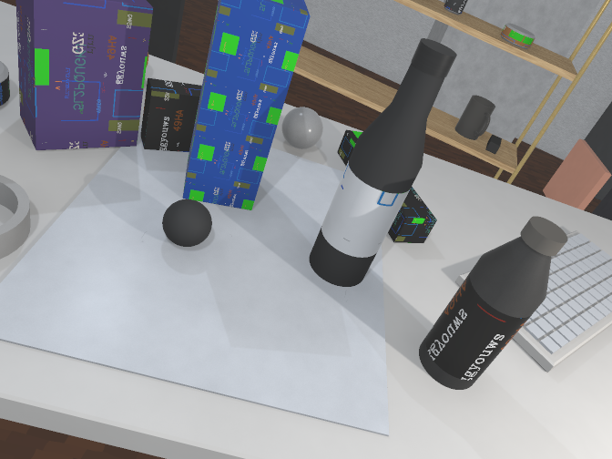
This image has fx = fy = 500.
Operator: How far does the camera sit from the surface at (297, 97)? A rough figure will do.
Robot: Measured from the camera, the surface at (297, 97) is 279 cm away.
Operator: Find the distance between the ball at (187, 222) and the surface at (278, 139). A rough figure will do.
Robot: Measured point to point, the ball at (187, 222) and the surface at (278, 139) are 28 cm apart.
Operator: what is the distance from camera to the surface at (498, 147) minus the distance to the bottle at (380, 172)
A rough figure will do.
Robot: Relative to the camera, the surface at (498, 147) is deeper than the bottle at (380, 172) by 100 cm.
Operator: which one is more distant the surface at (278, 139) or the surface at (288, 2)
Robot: Of the surface at (278, 139) and the surface at (288, 2), the more distant from the viewpoint is the surface at (278, 139).
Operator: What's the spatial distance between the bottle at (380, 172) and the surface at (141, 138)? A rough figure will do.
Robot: The direct distance between the bottle at (380, 172) and the surface at (141, 138) works out to 30 cm.
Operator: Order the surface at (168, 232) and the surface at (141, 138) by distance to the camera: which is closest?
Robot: Between the surface at (141, 138) and the surface at (168, 232), the nearer to the camera turns out to be the surface at (168, 232).
